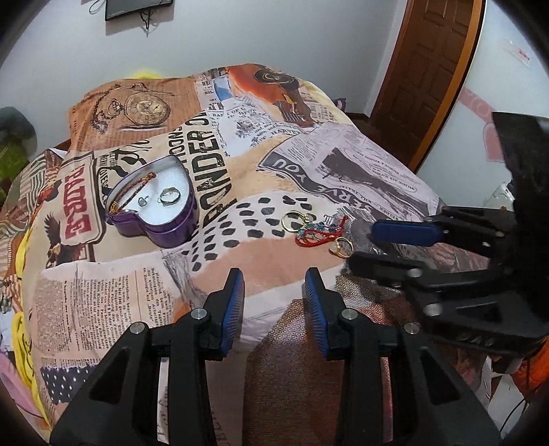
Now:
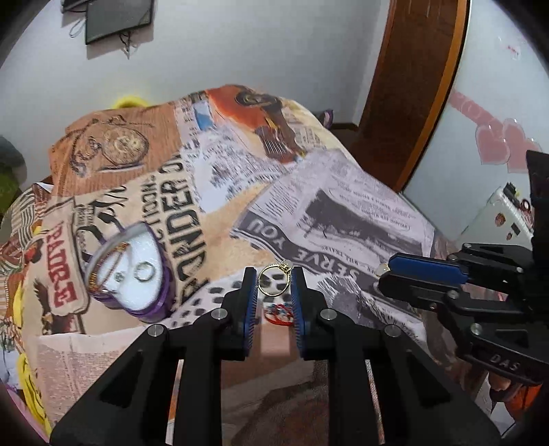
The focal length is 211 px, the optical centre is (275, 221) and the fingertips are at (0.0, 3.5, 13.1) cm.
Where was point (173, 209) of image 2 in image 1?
[200, 152]
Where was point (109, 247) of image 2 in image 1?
[134, 178]
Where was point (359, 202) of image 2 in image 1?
[370, 164]
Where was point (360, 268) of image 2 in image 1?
[373, 206]
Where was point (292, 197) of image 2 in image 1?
[311, 149]
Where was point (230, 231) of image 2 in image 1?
[256, 166]
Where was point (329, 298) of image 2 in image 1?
[347, 223]
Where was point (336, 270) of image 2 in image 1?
[353, 203]
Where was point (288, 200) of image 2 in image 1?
[307, 151]
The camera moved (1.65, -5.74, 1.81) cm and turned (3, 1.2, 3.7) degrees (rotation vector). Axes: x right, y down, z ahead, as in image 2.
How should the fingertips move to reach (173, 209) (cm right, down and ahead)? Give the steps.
In image 1: (200, 152)
Lens distortion: too large to triangulate
Estimated depth: about 24.4 cm
Right of the camera: about -12.8 cm
Down from the camera: about -1.5 cm
From the fingertips = (right, down, depth) - fingertips = (-12.8, -1.5, 24.4) - (0.0, 3.5, 13.1) = (-12.8, -5.0, 11.3) cm
If I closed now, would that point be between the fingertips? no
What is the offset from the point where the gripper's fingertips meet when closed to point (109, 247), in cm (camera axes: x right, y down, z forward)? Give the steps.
In image 1: (134, 178)
Lens distortion: too large to triangulate
Estimated depth: about 17.6 cm
Right of the camera: about -17.9 cm
Down from the camera: about 2.8 cm
From the fingertips = (right, down, depth) - fingertips = (-17.9, 2.8, 17.6) - (0.0, 3.5, 13.1) = (-17.9, -0.7, 4.5) cm
If I closed now, would that point be between the fingertips? no
